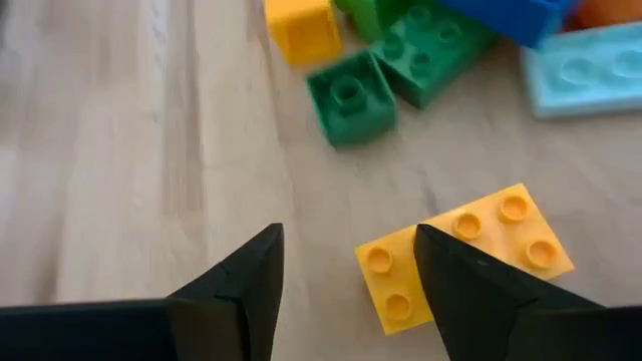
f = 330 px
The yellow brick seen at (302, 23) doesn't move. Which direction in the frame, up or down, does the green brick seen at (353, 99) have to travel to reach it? Up
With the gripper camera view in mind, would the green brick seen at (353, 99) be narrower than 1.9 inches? Yes
